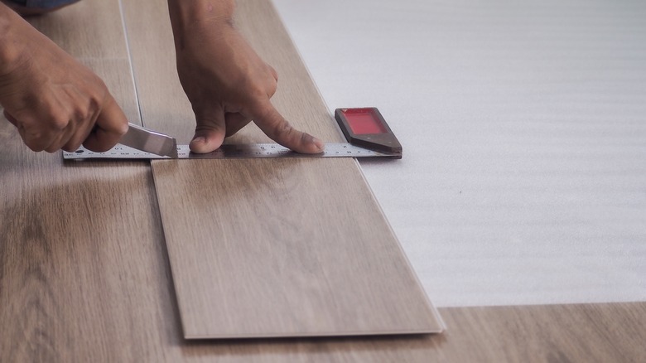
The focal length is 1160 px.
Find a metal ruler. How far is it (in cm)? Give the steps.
Position in the image: (349, 120)
Endpoints: (63, 152), (396, 137)
Apparent size = √((396 − 63)² + (152 − 137)²) = 333 px
Actual size ≈ 30.0 cm
Distance = focal length × actual size ÷ apparent size = 1160 × 30.0 ÷ 333 = 104.5 cm
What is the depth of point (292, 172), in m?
1.000
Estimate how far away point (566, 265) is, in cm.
94.0
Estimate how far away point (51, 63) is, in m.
0.901
